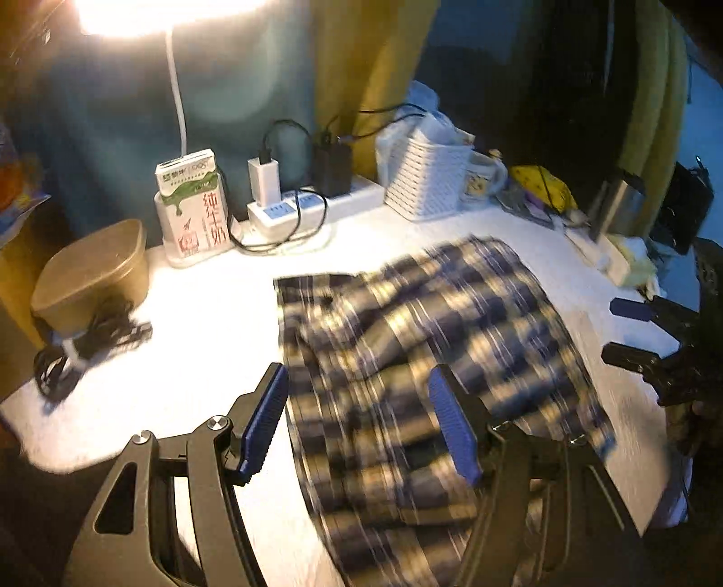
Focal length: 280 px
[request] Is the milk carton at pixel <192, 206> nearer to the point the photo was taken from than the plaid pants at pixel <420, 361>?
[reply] no
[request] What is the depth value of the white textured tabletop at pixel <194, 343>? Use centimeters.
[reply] 20.2 centimeters
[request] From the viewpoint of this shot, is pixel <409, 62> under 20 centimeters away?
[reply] no
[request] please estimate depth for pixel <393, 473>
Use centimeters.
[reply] 13.9 centimeters
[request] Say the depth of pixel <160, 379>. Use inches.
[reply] 6.8 inches
